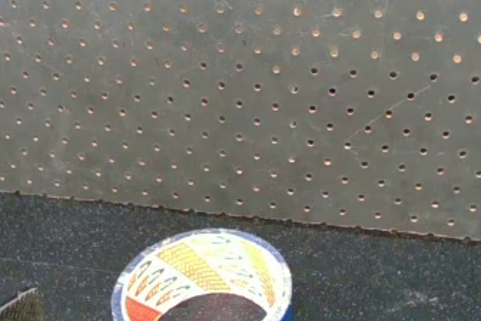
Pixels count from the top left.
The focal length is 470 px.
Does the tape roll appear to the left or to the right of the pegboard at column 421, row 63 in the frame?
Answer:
left
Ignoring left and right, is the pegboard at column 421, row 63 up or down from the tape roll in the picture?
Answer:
up
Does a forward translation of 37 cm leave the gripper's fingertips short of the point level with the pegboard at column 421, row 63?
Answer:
nope
